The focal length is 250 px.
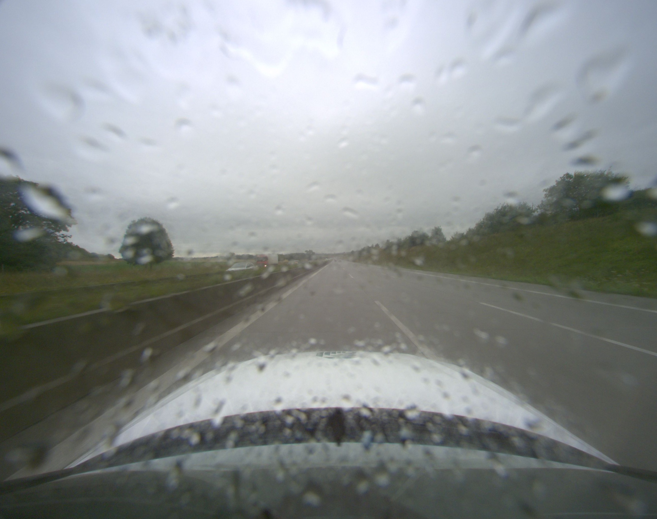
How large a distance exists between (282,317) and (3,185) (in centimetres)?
4894

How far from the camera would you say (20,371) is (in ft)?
7.70

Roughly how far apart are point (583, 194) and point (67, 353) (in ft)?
145

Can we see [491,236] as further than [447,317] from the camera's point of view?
Yes

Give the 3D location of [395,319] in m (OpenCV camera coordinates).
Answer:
(1.56, 1.52, 6.21)

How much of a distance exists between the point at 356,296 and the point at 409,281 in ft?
25.5

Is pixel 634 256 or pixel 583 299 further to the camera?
pixel 634 256

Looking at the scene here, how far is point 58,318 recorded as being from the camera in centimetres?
279

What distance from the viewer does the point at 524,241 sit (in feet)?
89.9

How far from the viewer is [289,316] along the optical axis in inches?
260

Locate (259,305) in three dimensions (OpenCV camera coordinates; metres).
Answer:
(-2.48, 1.58, 8.32)

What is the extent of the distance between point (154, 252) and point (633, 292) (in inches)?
2091

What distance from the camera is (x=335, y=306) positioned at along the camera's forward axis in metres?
7.93

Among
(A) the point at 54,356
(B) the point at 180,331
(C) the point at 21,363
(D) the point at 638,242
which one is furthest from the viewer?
(D) the point at 638,242

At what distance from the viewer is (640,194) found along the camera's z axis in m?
20.6

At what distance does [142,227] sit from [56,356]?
48.5m

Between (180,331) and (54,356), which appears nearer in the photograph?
(54,356)

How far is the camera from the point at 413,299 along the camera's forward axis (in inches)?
359

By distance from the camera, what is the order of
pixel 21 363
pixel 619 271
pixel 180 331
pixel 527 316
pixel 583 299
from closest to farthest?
pixel 21 363, pixel 180 331, pixel 527 316, pixel 583 299, pixel 619 271

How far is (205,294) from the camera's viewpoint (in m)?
5.79

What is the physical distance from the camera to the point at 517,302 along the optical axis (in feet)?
27.6

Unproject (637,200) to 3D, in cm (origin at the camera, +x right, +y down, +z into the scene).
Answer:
(2562, -475, 2070)

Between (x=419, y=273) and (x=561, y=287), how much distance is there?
1367 centimetres
